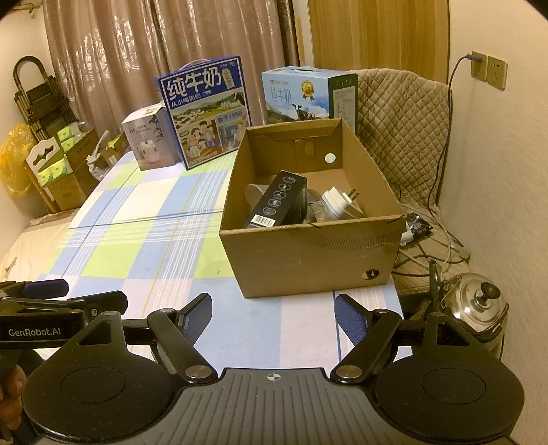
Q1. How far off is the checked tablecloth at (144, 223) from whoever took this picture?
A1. 54.7 centimeters

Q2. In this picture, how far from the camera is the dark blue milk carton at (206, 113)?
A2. 61.5 centimeters

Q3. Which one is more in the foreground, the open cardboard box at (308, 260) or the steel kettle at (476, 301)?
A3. the open cardboard box

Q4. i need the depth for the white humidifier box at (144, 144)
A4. 67.1 centimeters

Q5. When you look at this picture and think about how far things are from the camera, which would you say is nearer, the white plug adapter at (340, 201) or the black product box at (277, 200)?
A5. the black product box

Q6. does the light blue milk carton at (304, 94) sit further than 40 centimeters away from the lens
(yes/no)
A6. yes

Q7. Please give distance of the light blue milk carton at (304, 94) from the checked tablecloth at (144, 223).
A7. 52.6 centimeters

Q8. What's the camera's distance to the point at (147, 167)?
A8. 73.3 centimeters

